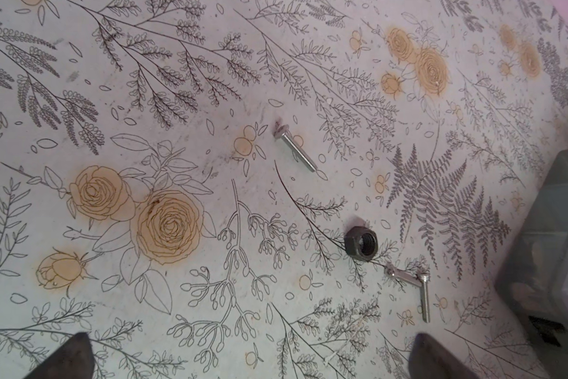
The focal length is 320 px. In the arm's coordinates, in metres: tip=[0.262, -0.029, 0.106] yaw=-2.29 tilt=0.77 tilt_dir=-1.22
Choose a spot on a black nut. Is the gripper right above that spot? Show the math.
Black nut: pixel (361, 242)
Where the gripper would land: (183, 288)
Offset right in the image ~ 0.128 m
Offset up in the image ~ 0.021 m
Image right, in the arm's axes = (cos(yaw), sin(yaw)) = (cos(-2.29), sin(-2.29)) = (-0.659, -0.752)
Image up, in the arm's axes = (-sin(yaw), cos(yaw)) = (0.752, -0.659)
Move = offset right * image right + offset up * image up = 0.128 * (-0.659, -0.752) + 0.021 * (0.752, -0.659) = (-0.069, -0.110) m
New position = tip + move = (0.262, -0.029) + (-0.069, -0.110) = (0.193, -0.139) m
Length of the move = sqrt((-0.069)**2 + (-0.110)**2) = 0.130 m
Lined up (within 0.02 m)? 0.130 >= 0.02, so no
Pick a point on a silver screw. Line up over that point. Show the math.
Silver screw: pixel (281, 132)
Where the gripper would land: (183, 288)
Offset right in the image ~ 0.060 m
Offset up in the image ~ 0.090 m
Image right, in the arm's axes = (cos(yaw), sin(yaw)) = (cos(-2.29), sin(-2.29)) = (-0.659, -0.752)
Image up, in the arm's axes = (-sin(yaw), cos(yaw)) = (0.752, -0.659)
Move = offset right * image right + offset up * image up = 0.060 * (-0.659, -0.752) + 0.090 * (0.752, -0.659) = (0.028, -0.104) m
New position = tip + move = (0.262, -0.029) + (0.028, -0.104) = (0.290, -0.133) m
Length of the move = sqrt(0.028**2 + (-0.104)**2) = 0.108 m
Already lined up (within 0.02 m)? 0.108 >= 0.02, so no
